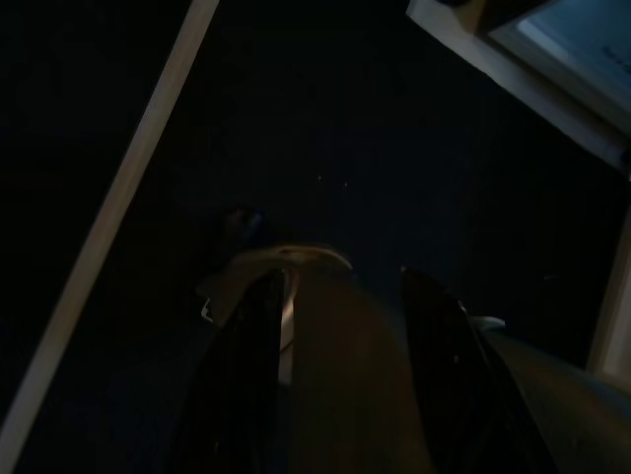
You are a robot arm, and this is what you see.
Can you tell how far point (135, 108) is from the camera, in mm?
582 millimetres

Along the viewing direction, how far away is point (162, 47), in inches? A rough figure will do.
23 inches

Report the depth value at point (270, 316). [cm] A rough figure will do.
9 centimetres

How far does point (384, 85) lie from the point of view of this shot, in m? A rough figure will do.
0.69 metres

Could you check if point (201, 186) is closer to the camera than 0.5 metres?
no

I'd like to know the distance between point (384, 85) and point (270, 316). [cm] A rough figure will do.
68 centimetres

